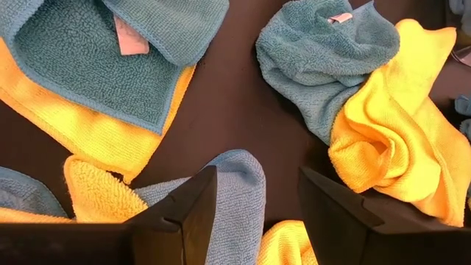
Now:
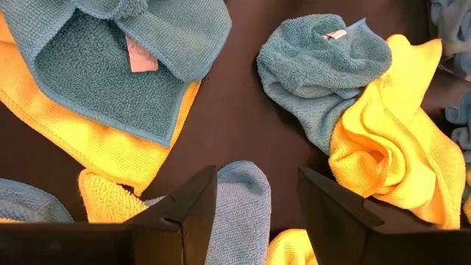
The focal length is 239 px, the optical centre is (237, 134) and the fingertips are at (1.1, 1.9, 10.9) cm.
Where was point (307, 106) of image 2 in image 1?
[308, 93]
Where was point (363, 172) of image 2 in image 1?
[364, 163]
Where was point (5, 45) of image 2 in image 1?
out of view
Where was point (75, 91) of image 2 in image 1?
[61, 74]
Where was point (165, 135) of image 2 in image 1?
[157, 122]
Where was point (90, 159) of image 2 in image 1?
[79, 145]
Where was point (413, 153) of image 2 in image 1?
[418, 145]
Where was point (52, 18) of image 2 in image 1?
out of view
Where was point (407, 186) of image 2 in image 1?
[410, 179]
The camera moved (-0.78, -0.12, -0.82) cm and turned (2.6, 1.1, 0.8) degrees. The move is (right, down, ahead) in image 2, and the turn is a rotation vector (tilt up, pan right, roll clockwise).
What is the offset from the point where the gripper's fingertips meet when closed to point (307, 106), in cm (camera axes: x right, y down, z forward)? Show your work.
In image 1: (308, 93)
Lens distortion: small
Without the rotation = (308, 93) rotated by (-2.6, -1.1, -0.8) degrees = (302, 103)
Shift in x = 302 - 307 = -5 px, too small to triangulate
Depth ~ 24.5 cm
Right of the camera = (x - centre x) * depth / focal length = (307 - 237) * 24.5 / 239 = 7.2 cm
Down from the camera = (y - centre y) * depth / focal length = (106 - 134) * 24.5 / 239 = -2.9 cm
From the fingertips = (right, down, depth) - fingertips = (7.2, -2.9, 24.5) - (1.1, 1.9, 10.9) = (6.1, -4.8, 13.6) cm
If I closed now, would that point be between the fingertips? no
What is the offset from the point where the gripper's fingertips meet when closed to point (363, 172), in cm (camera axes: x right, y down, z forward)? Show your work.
In image 1: (364, 163)
Lens distortion: small
Without the rotation = (364, 163) rotated by (-2.6, -1.1, -0.8) degrees = (359, 172)
Shift in x = 359 - 363 = -4 px, too small to triangulate
Depth ~ 22.3 cm
Right of the camera ~ 11.9 cm
Down from the camera ~ 3.6 cm
From the fingertips = (right, down, depth) - fingertips = (11.9, 3.6, 22.3) - (1.1, 1.9, 10.9) = (10.8, 1.7, 11.4) cm
If I closed now, would that point be between the fingertips? no
